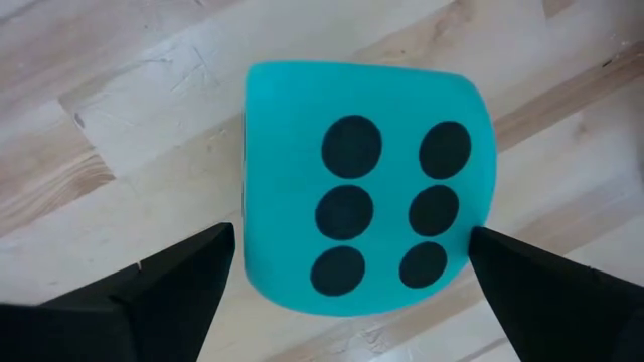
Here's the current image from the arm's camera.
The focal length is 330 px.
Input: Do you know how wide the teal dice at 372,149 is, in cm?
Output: 7.6 centimetres
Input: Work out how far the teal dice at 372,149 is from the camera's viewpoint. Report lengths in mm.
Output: 91 millimetres
